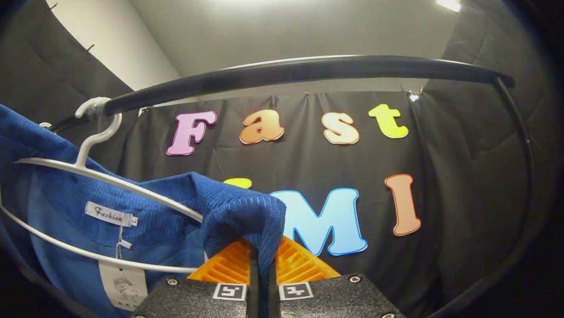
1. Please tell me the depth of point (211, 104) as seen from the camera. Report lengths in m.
Depth: 1.113 m.
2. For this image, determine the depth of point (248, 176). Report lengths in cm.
Maybe 81.2 cm.
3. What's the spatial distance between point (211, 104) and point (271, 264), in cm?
Around 119.2 cm, point to point.
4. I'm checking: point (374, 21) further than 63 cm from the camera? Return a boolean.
true
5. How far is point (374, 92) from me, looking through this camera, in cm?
It's roughly 109.1 cm from the lens.
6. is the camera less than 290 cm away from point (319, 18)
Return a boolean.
true
